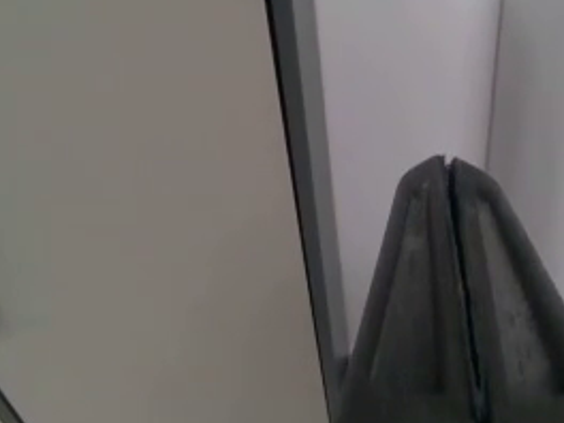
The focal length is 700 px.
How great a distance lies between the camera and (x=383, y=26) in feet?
2.006

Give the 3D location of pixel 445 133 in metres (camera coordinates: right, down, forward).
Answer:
(0.164, -0.078, 0.685)

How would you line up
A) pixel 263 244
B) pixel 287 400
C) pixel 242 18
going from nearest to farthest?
1. pixel 242 18
2. pixel 263 244
3. pixel 287 400

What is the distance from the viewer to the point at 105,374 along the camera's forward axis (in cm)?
51.2

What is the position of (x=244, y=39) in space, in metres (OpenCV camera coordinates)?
(-0.016, -0.080, 0.332)

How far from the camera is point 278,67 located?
13.68 inches

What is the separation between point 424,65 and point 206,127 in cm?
33.1

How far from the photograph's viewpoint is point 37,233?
420 mm

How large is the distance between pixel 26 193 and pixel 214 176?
10.1 cm

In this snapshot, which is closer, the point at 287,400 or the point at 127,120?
the point at 127,120

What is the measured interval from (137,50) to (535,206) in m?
0.334

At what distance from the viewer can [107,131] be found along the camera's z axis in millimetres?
369

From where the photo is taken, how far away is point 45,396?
20.88 inches

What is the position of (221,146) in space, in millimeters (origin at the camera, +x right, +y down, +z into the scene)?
(-30, -34, 375)

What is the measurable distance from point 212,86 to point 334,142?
362 mm

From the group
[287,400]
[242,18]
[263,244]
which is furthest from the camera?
[287,400]

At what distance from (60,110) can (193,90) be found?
0.066 m

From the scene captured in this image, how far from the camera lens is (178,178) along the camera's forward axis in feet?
1.281

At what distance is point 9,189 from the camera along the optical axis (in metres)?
0.398

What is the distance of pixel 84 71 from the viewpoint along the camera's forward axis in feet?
1.137

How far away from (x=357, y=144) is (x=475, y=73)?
13.6cm

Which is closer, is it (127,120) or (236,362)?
(127,120)

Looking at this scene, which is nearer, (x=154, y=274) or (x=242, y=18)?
(x=242, y=18)
